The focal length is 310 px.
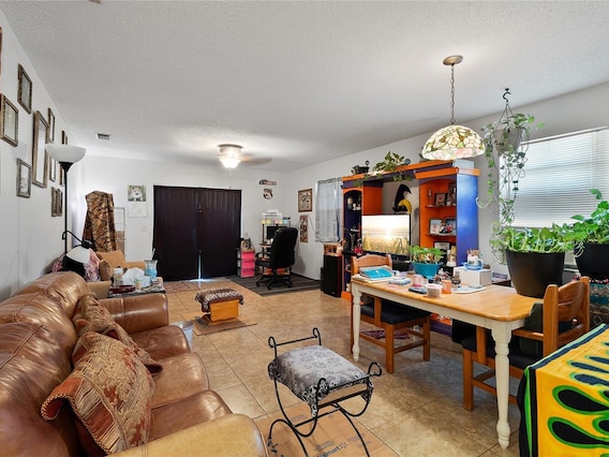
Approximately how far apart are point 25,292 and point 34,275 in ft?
3.64

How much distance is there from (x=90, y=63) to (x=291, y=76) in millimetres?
1578

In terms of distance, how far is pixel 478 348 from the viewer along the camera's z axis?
2.05 meters

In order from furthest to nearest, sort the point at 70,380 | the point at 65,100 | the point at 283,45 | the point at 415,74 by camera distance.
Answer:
1. the point at 65,100
2. the point at 415,74
3. the point at 283,45
4. the point at 70,380

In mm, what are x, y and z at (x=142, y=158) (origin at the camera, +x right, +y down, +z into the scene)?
(-3169, -1374, 6141)

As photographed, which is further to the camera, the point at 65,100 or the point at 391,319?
the point at 65,100

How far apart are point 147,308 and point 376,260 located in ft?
7.14

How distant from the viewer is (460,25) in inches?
76.5

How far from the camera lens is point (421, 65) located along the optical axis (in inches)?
96.4

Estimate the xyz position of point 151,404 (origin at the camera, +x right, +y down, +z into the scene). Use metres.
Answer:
(-0.71, 0.82, 1.45)

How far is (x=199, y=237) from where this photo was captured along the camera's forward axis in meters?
6.96

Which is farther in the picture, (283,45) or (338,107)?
(338,107)

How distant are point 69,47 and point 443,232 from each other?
4.00m

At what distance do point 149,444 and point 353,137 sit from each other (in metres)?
4.38

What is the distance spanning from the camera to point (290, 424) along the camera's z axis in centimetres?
159

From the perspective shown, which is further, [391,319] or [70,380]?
[391,319]

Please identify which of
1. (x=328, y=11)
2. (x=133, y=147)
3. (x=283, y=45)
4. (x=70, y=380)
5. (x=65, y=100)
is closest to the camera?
(x=70, y=380)

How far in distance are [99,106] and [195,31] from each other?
6.66 ft

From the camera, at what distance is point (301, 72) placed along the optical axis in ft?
8.48

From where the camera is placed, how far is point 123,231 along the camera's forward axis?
20.1ft

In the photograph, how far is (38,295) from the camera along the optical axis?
161cm

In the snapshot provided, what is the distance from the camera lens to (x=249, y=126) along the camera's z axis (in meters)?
4.03

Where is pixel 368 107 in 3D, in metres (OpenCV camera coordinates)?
(0.69, -1.31, 3.38)
